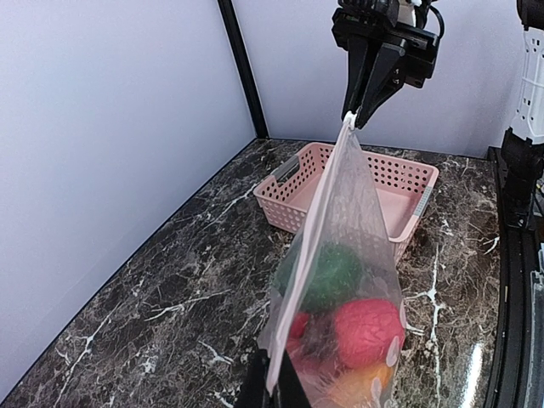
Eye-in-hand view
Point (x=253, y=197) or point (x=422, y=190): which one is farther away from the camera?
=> point (x=253, y=197)
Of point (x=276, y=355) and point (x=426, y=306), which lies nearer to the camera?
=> point (x=276, y=355)
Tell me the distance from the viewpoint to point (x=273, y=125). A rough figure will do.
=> 97 centimetres
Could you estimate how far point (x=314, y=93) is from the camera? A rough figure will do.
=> 82 centimetres
